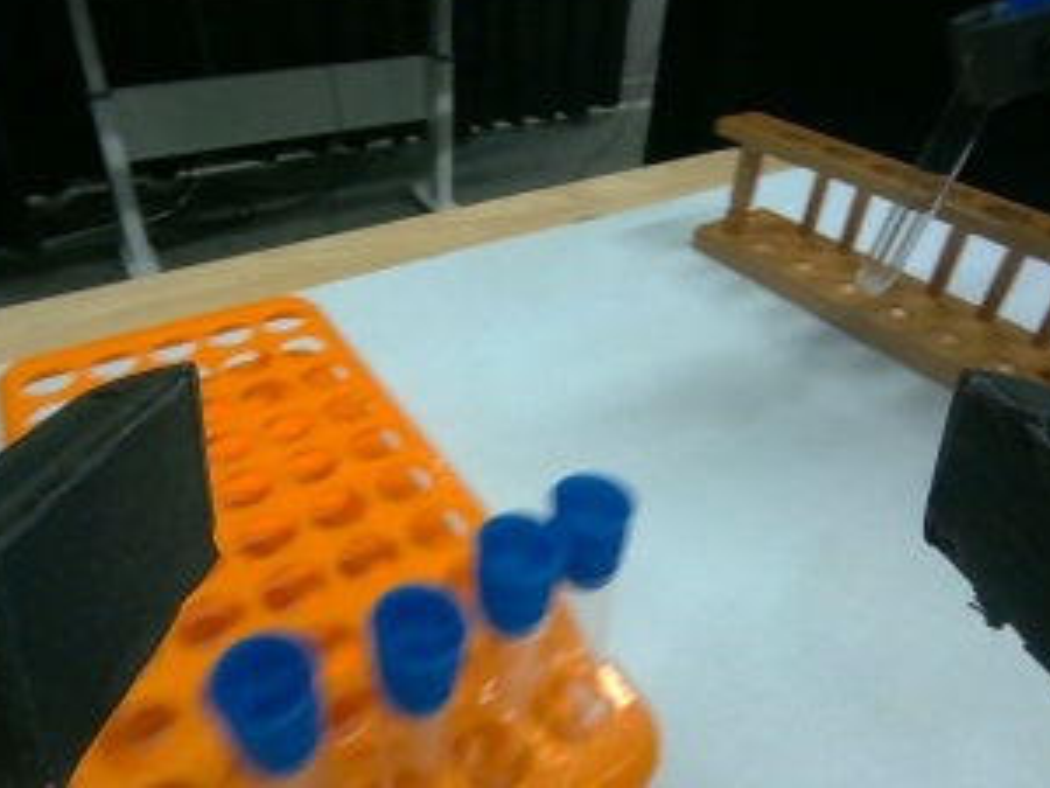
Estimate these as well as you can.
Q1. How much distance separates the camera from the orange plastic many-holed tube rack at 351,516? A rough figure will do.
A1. ~0.24 metres.

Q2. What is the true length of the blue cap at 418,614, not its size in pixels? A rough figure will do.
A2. ~0.02 metres.

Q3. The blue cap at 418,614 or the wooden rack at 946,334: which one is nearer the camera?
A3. The blue cap.

